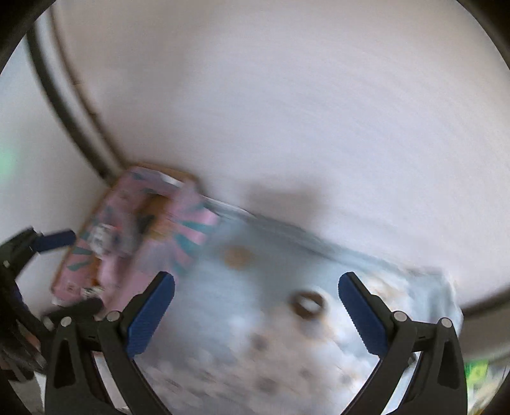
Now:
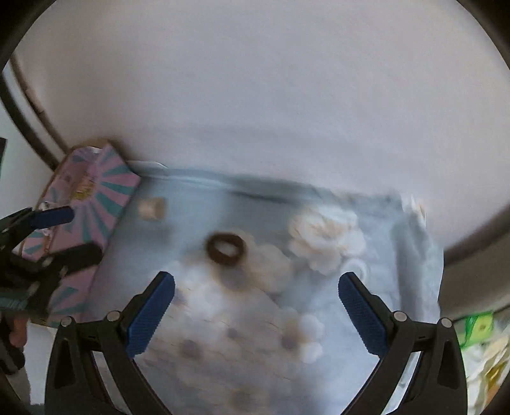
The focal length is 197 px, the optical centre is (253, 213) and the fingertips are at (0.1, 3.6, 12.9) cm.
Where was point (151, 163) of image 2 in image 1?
[233, 207]
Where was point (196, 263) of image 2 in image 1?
[278, 313]
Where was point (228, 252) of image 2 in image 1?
[310, 308]
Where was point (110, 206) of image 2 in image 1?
[184, 243]
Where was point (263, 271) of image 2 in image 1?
[337, 326]
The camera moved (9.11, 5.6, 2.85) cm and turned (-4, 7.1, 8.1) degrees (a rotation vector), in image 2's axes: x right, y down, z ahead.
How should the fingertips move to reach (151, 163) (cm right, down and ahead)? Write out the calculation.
In image 1: (233, 207)
Lens distortion: too large to triangulate
Estimated depth ≈ 27.7 cm
Right of the camera ≈ -16.3 cm
Down from the camera ≈ -7.9 cm
Offset = (right, down, depth) - fingertips = (-16.3, -7.9, 27.7) - (0.1, 3.6, 12.9) = (-16.4, -11.5, 14.8) cm
Between the fingers? no
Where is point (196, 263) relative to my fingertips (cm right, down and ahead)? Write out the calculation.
In image 1: (278, 313)
Lens distortion: too large to triangulate
Estimated depth ≈ 21.9 cm
Right of the camera ≈ -6.6 cm
Down from the camera ≈ 5.8 cm
Offset = (right, down, depth) - fingertips = (-6.6, 5.8, 21.9) - (0.1, 3.6, 12.9) = (-6.7, 2.2, 9.0) cm
Between the fingers? no
